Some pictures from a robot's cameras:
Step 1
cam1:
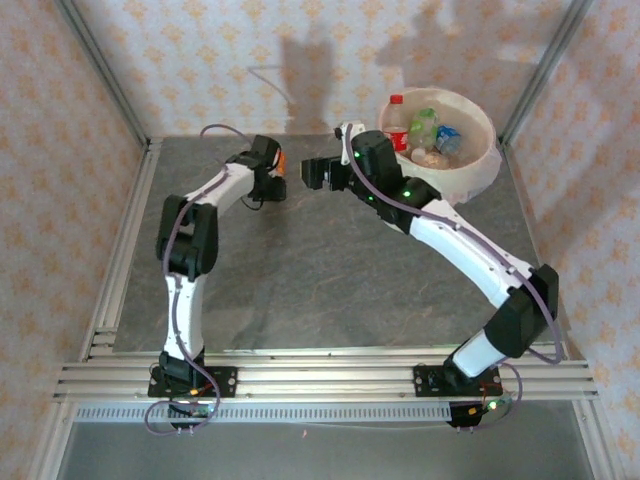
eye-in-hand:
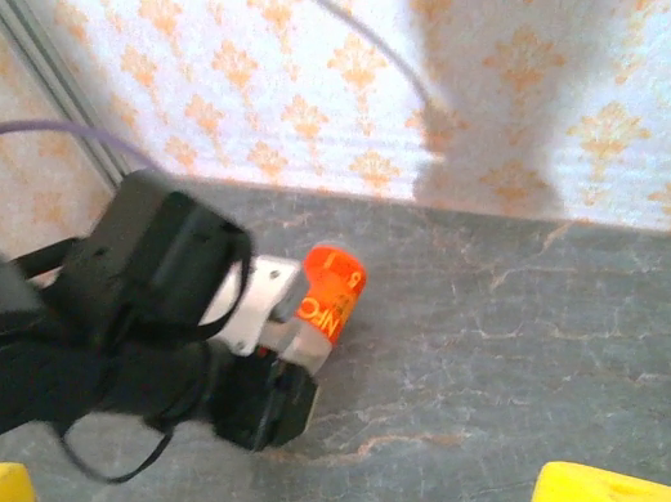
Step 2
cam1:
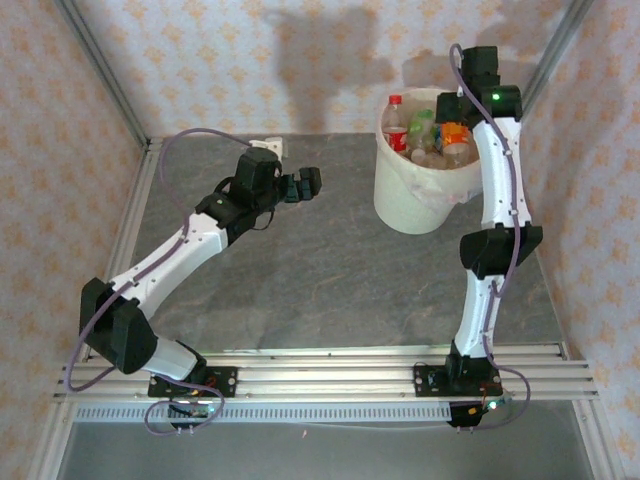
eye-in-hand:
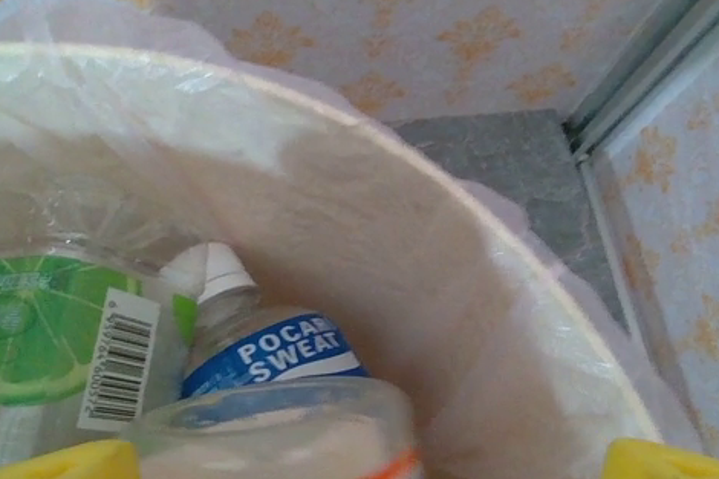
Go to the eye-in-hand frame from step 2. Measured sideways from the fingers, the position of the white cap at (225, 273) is 4.8 cm to the left.
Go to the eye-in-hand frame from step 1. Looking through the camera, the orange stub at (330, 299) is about 40.3 cm away.
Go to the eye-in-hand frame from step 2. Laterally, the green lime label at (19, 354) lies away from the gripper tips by 8.0 cm to the left.
